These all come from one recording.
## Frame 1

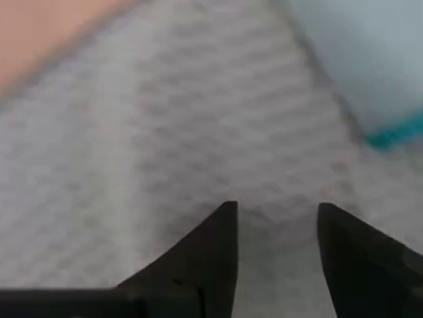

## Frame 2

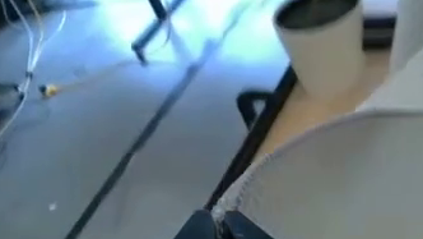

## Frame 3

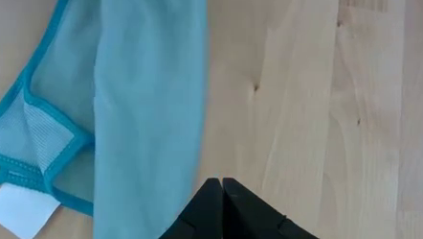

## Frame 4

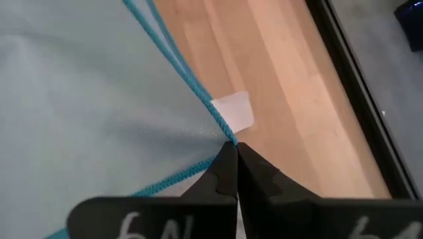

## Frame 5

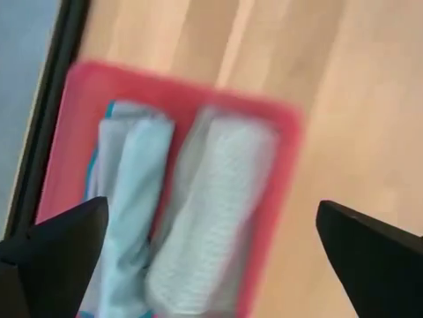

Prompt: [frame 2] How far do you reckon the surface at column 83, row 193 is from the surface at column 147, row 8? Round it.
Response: 168 centimetres

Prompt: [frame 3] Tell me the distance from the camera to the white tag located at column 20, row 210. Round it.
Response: 17 centimetres

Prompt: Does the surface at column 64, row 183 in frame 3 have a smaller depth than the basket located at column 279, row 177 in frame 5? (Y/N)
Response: Y

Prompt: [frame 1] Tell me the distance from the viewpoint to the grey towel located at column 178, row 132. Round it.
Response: 12 centimetres

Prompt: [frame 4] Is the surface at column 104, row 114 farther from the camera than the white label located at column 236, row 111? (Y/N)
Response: N

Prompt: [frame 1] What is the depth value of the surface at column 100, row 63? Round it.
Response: 12 centimetres

